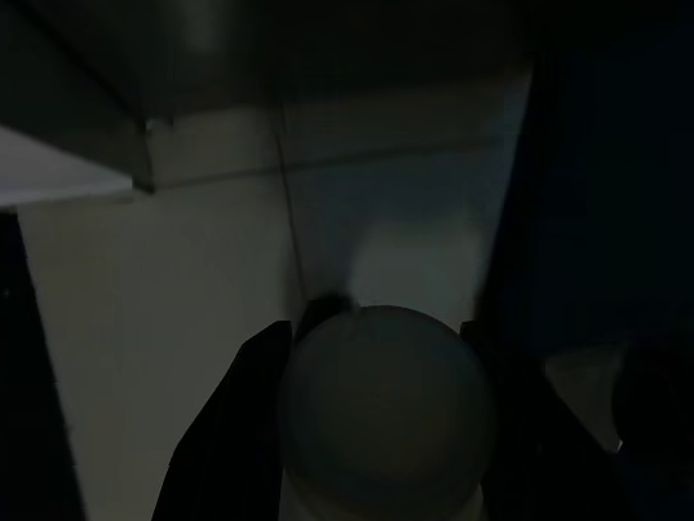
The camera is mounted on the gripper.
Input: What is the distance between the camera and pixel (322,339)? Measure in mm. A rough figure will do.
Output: roughly 94 mm
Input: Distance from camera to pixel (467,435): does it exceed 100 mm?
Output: no
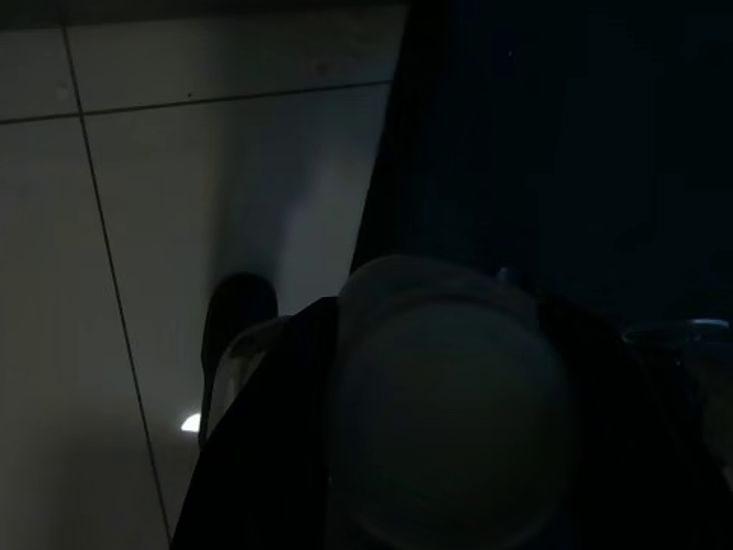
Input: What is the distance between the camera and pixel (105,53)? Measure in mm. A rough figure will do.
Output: roughly 541 mm
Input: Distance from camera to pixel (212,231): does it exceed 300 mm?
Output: yes
